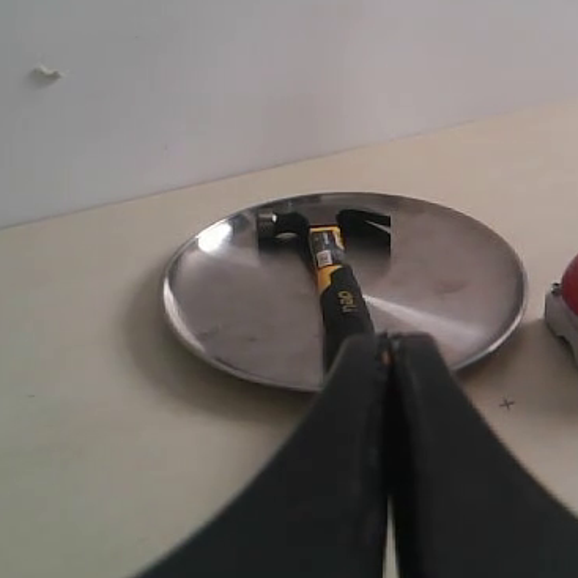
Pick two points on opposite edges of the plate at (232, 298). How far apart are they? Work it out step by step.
Physical size: about 25.8 cm
Opposite edges: (166, 315), (520, 261)
Size in pixels = sqrt((520 - 166)^2 + (315 - 261)^2) = 358 px
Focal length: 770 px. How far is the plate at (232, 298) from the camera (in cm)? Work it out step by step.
Depth = focal length * physical size / size in pixels = 770 * 25.8 / 358 = 55.5 cm
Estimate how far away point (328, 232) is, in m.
0.61
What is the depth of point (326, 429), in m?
0.09
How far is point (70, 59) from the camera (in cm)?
64.3
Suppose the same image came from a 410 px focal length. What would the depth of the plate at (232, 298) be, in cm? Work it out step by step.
Depth = focal length * physical size / size in pixels = 410 * 25.8 / 358 = 29.5 cm
